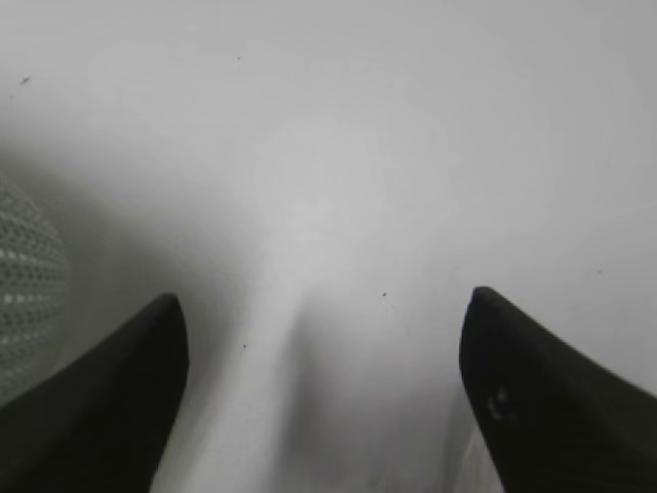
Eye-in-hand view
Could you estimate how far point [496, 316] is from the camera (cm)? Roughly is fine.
10 cm.
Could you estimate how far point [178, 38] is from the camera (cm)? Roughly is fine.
20 cm.
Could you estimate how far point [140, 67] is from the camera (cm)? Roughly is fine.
20 cm.
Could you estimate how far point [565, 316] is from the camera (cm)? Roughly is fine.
17 cm.
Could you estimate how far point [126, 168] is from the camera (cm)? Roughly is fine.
20 cm.
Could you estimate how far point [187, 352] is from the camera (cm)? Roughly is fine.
12 cm.
